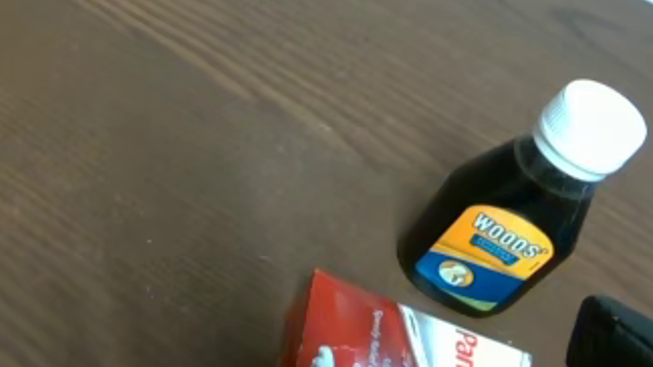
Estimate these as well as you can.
If the image is turned a quarter turn clockwise, does the white cap @ (591,130) end up lower or higher than the bottle @ (492,234)?
lower
If this image were mirrored top-to-bottom, would the bottle @ (492,234) then be to the right or left of the white cap @ (591,130)?
left
